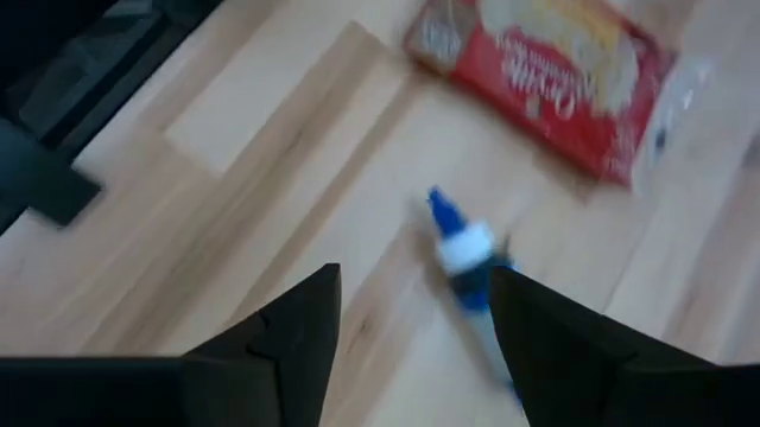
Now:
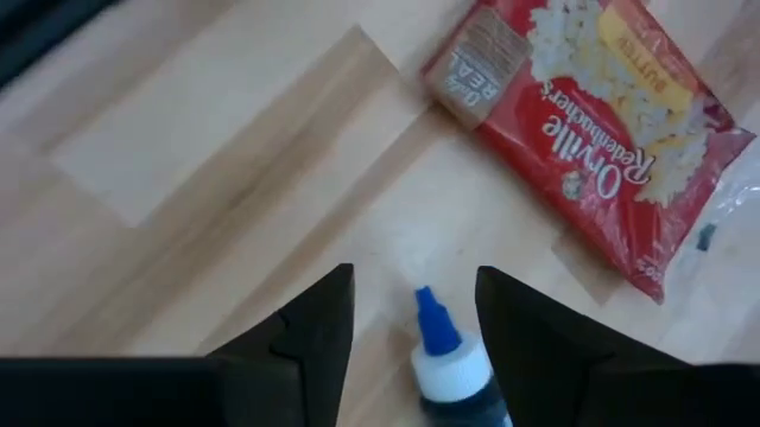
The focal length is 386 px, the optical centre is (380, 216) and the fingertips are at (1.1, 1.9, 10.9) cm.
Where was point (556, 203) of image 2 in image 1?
[526, 125]
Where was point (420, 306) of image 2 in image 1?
[433, 205]
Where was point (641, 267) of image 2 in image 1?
[610, 166]
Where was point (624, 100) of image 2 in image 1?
[563, 38]
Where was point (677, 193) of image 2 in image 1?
[624, 103]
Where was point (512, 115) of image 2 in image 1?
[476, 62]
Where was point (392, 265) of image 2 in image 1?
[406, 186]
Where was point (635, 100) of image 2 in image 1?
[572, 36]
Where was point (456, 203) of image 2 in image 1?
[448, 138]
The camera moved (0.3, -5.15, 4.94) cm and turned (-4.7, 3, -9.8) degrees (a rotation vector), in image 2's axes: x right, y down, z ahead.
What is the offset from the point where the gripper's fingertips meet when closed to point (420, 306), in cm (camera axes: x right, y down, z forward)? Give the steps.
Same point in image 1: (433, 205)
Lens distortion: small
With the camera's turn undone = (433, 205) rotated by (4.7, -3, 9.8) degrees = (417, 181)
Shift in y = 181 - 306 = -125 px
Pixels from centre = 181 - 216 = -35 px
Depth = (focal length * move down - pixels from centre * move ahead) / shift = (386 * (-5.15) - (-35) * 4.94) / (-125) = (-1987.9 - (-172.9)) / (-125) = -1815 / (-125) = 14.5 cm
Right of the camera = (x - centre x) * depth / focal length = (420 - 380) * 14.5 / 386 = 1.5 cm
Down from the camera = (y - centre y) * depth / focal length = (306 - 216) * 14.5 / 386 = 3.4 cm
From the fingertips = (right, down, depth) - fingertips = (1.5, 3.4, 14.5) - (1.1, 1.9, 10.9) = (0.4, 1.5, 3.6) cm
Is that point where the fingertips would close? no
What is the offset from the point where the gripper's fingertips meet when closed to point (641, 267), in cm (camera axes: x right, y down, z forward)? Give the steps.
Same point in image 1: (610, 166)
Lens distortion: small
With the camera's turn undone = (610, 166) rotated by (4.7, -3, 9.8) degrees = (593, 173)
Shift in y = 173 - 267 = -94 px
Pixels from centre = 173 - 216 = -43 px
Depth = (focal length * move down - pixels from centre * move ahead) / shift = (386 * (-5.15) - (-43) * 4.94) / (-94) = (-1987.9 - (-212.42)) / (-94) = -1775.48 / (-94) = 18.9 cm
Right of the camera = (x - centre x) * depth / focal length = (641 - 380) * 18.9 / 386 = 12.8 cm
Down from the camera = (y - centre y) * depth / focal length = (267 - 216) * 18.9 / 386 = 2.5 cm
From the fingertips = (right, down, depth) - fingertips = (12.8, 2.5, 18.9) - (1.1, 1.9, 10.9) = (11.7, 0.6, 8.0) cm
Is that point where the fingertips would close? no
